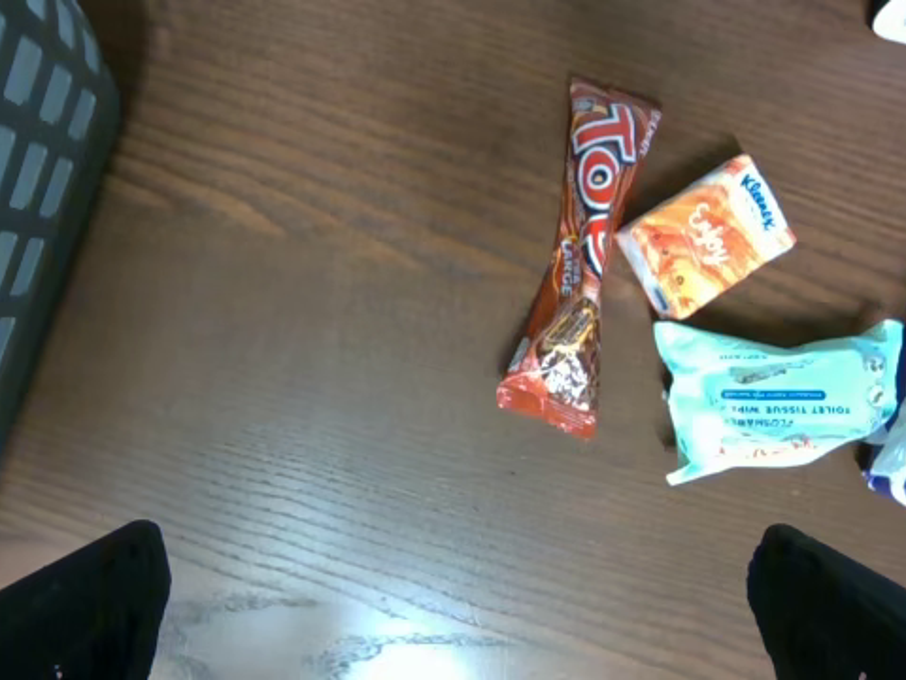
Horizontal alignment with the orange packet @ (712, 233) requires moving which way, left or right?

Right, as far as I can tell.

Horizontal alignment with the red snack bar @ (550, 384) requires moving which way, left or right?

Right, as far as I can tell.

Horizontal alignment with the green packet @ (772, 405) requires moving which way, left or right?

Right, as far as I can tell.

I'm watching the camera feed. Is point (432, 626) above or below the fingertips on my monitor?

In the photo, point (432, 626) is below the fingertips.

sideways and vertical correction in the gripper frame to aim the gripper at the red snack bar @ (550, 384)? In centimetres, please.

The gripper should go 4.6 cm right and 7.9 cm down.

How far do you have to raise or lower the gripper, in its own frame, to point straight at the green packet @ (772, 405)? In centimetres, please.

For the arm to point straight at the green packet @ (772, 405), its up/down shift in the gripper's frame is 8.2 cm down.

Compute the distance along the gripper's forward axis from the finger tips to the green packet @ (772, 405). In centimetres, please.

I'd say 17.6 cm.

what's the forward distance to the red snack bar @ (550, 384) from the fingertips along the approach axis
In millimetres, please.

Looks like 189 mm.

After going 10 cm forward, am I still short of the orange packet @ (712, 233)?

Yes.

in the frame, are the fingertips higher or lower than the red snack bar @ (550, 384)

The fingertips are lower in the frame.

